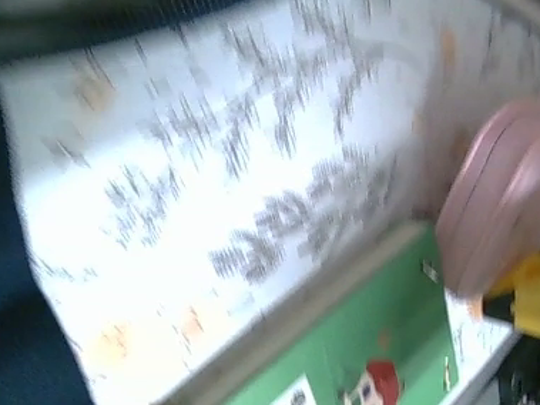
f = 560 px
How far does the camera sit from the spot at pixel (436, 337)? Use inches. 9.7in
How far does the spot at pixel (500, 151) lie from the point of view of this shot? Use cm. 22.5cm
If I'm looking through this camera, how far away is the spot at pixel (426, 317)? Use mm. 238mm
